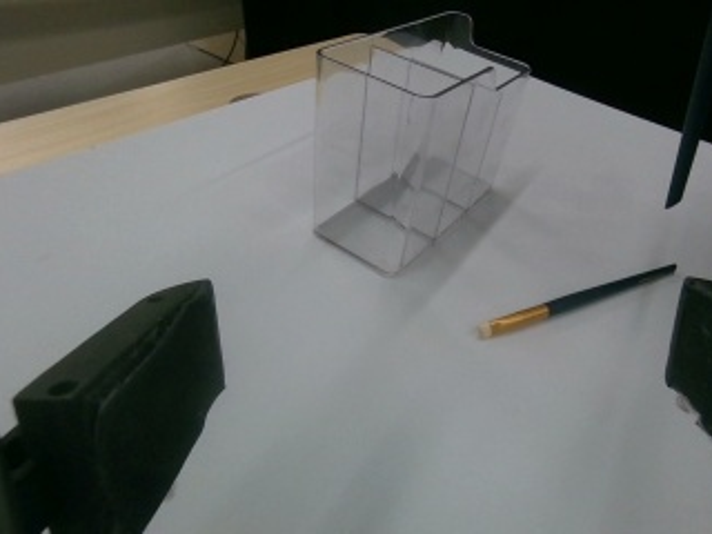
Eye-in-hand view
If you measured straight from point (232, 156) to point (343, 410) with a ruler, what would you get?
[a] 8.0 inches
[b] 4.1 inches
[c] 2.1 inches
[d] 1.1 inches
a
camera to point (401, 183) distance pls
[a] 4.9 inches
[b] 8.6 inches
b
distance from camera to point (10, 337)?
[a] 8.4 inches
[b] 13.2 inches
a
Please verify whether the lens is less than 4.6 inches from point (468, 179).
[a] Yes
[b] No
b
Point (232, 156) and point (343, 410): which of them is farther from the lens?
[a] point (232, 156)
[b] point (343, 410)
a
Camera distance of point (167, 234)?
[a] 18.3 inches
[b] 31.8 inches
[c] 10.6 inches
[d] 6.1 inches
c
Estimate the distance between the camera and point (708, 305).
[a] 2.7 inches
[b] 1.6 inches
[c] 8.2 inches
[d] 4.7 inches
a
In three-dimensional space, how far apart are point (401, 183) and point (468, 179)?
[a] 5.1 inches
[b] 2.8 inches
b
